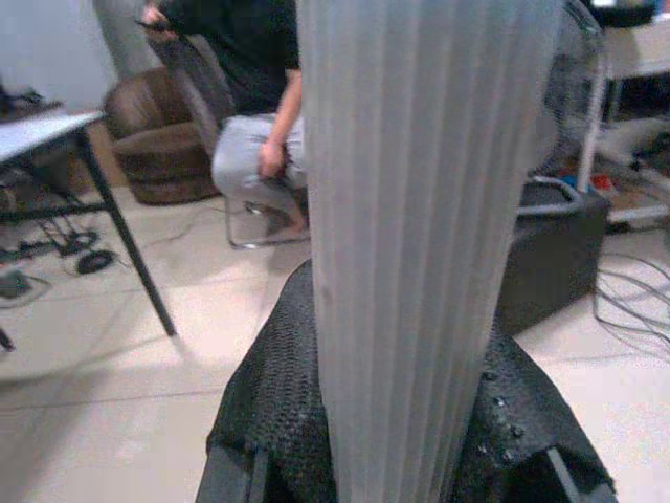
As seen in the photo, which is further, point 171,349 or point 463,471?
point 171,349

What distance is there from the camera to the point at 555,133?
96.4 centimetres

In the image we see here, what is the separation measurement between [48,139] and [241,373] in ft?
3.441

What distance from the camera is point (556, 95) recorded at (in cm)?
95.4

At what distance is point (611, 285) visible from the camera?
1.194 metres

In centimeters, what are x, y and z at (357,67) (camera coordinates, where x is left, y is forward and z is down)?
(-0.2, 4.8, -2.1)

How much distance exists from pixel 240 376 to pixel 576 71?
1132mm

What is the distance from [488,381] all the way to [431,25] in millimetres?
48

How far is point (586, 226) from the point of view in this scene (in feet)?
3.398

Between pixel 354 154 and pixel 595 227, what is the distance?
3.924 feet

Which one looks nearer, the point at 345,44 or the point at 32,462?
the point at 345,44

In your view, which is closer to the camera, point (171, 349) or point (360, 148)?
point (360, 148)

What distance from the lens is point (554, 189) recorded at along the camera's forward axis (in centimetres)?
110.8

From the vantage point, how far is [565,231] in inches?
39.58

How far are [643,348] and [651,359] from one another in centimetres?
3.5

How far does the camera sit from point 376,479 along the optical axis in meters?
0.060

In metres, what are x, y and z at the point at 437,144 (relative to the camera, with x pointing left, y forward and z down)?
(-0.011, 0.049, -0.012)

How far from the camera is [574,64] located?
951 millimetres

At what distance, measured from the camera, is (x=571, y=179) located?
135.1 cm

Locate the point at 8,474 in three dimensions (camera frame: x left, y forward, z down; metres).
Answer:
(0.744, 0.950, 0.503)
